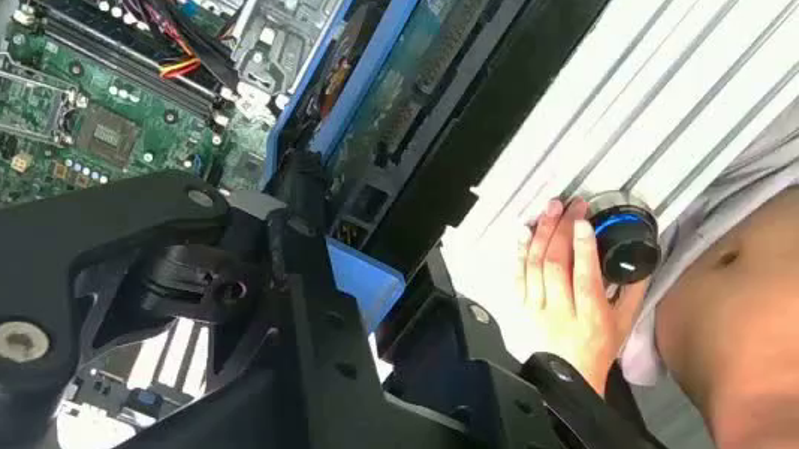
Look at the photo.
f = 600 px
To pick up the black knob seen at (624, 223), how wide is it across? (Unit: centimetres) 4.8 centimetres
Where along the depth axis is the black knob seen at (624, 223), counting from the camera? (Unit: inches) 18.5 inches
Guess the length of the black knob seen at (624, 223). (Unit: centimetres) 7.2 centimetres
